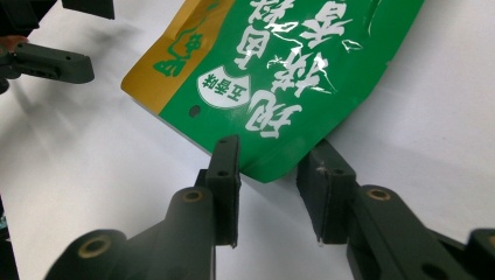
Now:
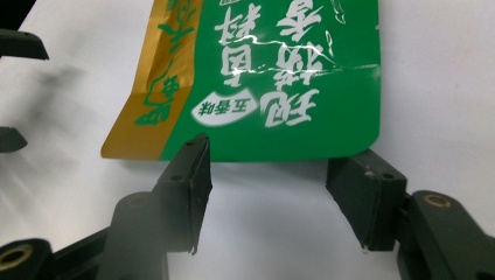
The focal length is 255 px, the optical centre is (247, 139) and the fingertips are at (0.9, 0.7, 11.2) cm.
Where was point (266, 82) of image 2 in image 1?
[339, 50]
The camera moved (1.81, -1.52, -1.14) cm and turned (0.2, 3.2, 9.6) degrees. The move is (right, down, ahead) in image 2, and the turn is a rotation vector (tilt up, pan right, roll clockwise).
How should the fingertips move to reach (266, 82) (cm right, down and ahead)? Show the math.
In image 1: (339, 50)
Lens distortion: small
Without the rotation = (339, 50) rotated by (-0.2, -3.2, -9.6) degrees = (308, 40)
Shift in x = 308 - 266 = 42 px
Pixels from centre = 308 - 247 = 61 px
Depth = (focal length × move right - pixels from centre × move ahead) / shift = (255 × 1.81 - 61 × (-1.14)) / 42 = (461.55 - (-69.54)) / 42 = 531.09 / 42 = 12.6 cm
Right of the camera = (x - centre x) × depth / focal length = (266 - 247) × 12.6 / 255 = 0.9 cm
Down from the camera = (y - centre y) × depth / focal length = (82 - 139) × 12.6 / 255 = -2.8 cm
From the fingertips = (right, down, depth) - fingertips = (0.9, -2.8, 12.6) - (0.9, 0.7, 11.2) = (0.0, -3.5, 1.4) cm
Would closing now pinch that exact spot? no
